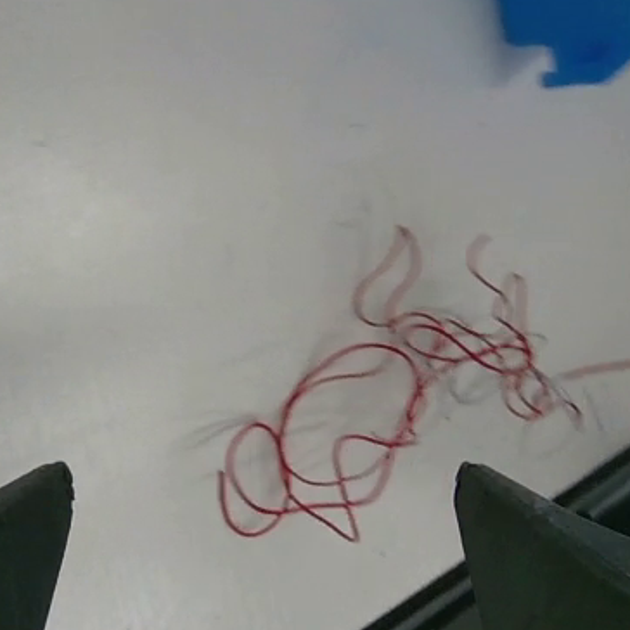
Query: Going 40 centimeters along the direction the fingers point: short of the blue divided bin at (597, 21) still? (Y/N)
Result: N
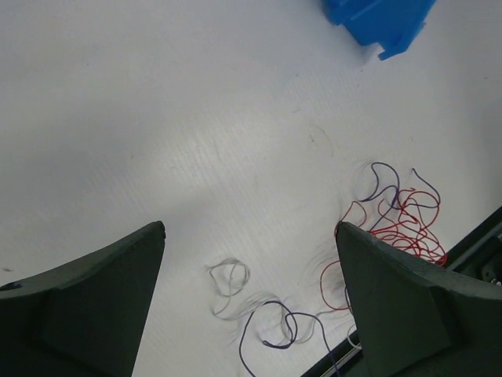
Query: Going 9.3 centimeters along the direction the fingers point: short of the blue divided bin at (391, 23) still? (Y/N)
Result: Y
